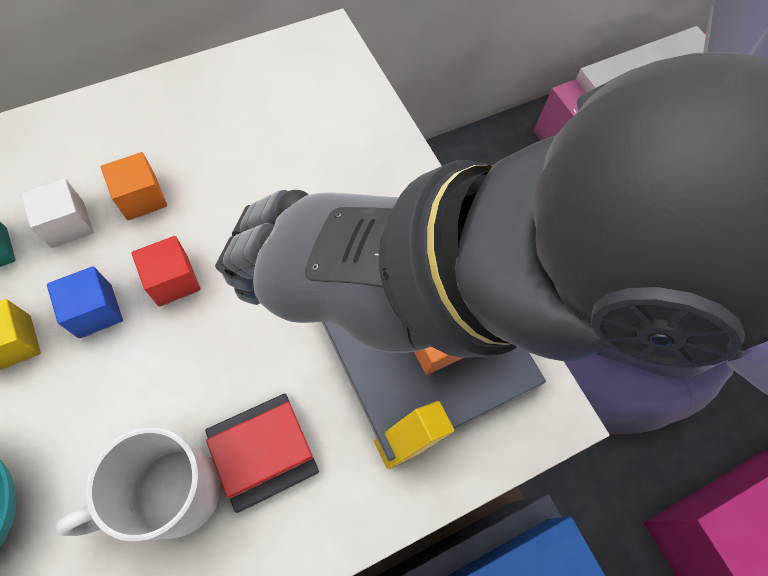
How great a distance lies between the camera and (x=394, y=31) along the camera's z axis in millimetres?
1238

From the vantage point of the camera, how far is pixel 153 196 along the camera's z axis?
600mm

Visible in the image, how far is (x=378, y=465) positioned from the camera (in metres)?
0.53

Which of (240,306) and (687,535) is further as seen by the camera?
(687,535)

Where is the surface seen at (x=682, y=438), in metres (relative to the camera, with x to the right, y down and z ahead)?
(0.710, 0.358, 1.358)

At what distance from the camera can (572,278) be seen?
13.0 centimetres

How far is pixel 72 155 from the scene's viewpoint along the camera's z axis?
0.65m

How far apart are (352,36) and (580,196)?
2.283ft

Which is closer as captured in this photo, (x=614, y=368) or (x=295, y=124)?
(x=295, y=124)

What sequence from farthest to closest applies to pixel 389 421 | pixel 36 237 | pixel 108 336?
pixel 36 237 → pixel 108 336 → pixel 389 421

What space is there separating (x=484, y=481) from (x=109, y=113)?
0.58 m

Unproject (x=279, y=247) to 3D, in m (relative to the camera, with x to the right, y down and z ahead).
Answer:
(-0.043, -0.017, 0.234)

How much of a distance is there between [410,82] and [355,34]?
2.298ft

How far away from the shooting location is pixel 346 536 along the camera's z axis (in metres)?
0.50

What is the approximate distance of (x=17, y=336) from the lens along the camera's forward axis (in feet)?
1.69

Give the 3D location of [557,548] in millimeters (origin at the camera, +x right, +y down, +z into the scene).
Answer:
(233, 350, 766)

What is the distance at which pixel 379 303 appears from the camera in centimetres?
20.0

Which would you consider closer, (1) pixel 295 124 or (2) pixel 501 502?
(1) pixel 295 124

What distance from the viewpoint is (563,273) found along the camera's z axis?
13.2 centimetres

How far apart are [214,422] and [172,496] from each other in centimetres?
7.2

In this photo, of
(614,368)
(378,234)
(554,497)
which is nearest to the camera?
(378,234)

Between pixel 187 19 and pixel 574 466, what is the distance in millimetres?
1220

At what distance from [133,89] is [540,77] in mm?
1288
